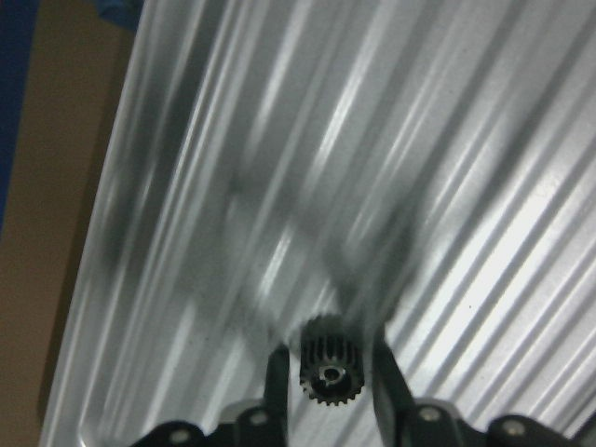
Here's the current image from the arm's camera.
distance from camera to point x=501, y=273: 140 mm.
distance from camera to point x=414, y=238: 136 mm.
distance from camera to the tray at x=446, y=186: 129 mm.
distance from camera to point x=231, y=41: 116 mm.
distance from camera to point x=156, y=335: 151 mm.
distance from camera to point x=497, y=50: 116 mm.
